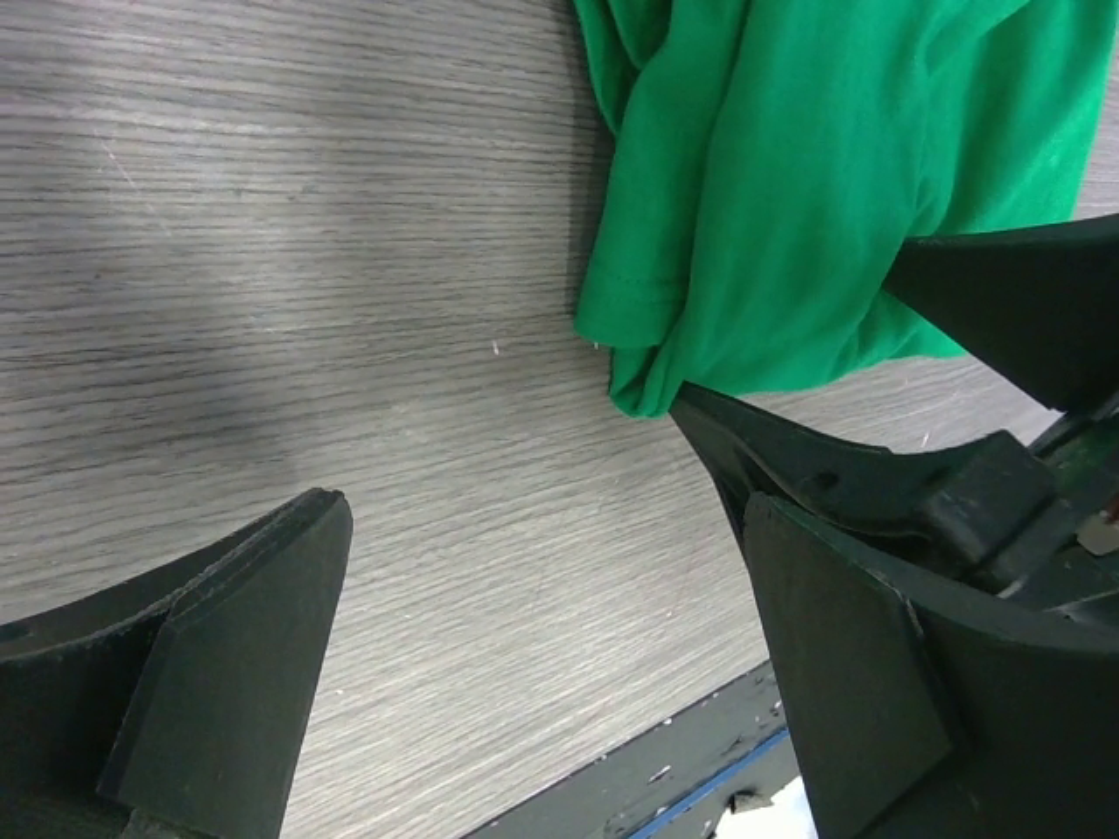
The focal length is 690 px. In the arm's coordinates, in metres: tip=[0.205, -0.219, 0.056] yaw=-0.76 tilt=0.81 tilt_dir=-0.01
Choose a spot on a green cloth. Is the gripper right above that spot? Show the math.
Green cloth: pixel (798, 135)
Going straight down, the gripper lands at: (446, 446)
Error right in the image ≈ 0.080 m
Error up in the image ≈ 0.077 m
Image right, in the arm's axes = (cos(yaw), sin(yaw)) = (cos(-0.76), sin(-0.76)) = (0.725, -0.689)
Image up, in the arm's axes = (-sin(yaw), cos(yaw)) = (0.689, 0.725)
Move = error right * image right + error up * image up = 0.080 * (0.725, -0.689) + 0.077 * (0.689, 0.725) = (0.111, 0.001) m
New position = tip + move = (0.205, -0.219) + (0.111, 0.001) = (0.316, -0.218) m
Distance to move = sqrt(0.111^2 + 0.001^2) = 0.111 m
Lined up (within 0.02 m)? 0.111 >= 0.02, so no
